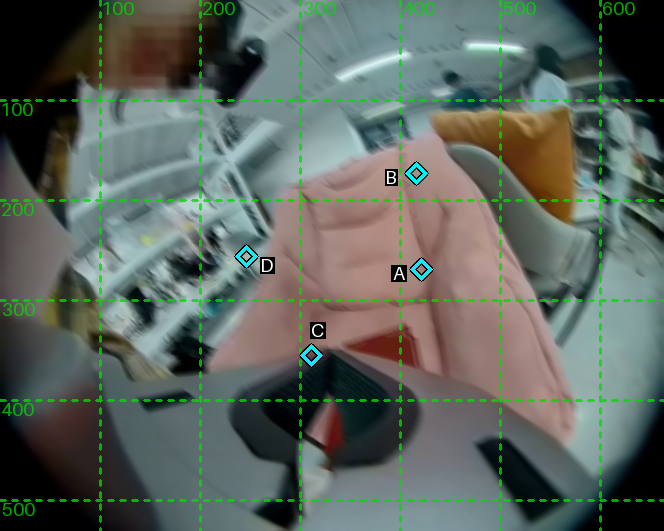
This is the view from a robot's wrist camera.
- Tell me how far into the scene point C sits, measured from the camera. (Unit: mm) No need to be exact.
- 81mm
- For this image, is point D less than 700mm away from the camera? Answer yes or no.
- no
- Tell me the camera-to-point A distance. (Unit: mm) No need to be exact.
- 401mm
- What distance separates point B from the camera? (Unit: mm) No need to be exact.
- 369mm
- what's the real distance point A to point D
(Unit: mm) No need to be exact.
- 1209mm
